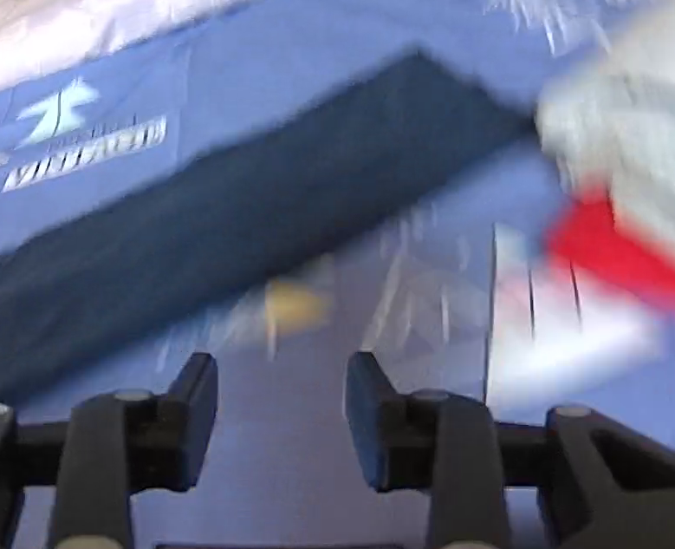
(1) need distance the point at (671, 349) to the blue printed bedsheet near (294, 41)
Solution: 0.447 m
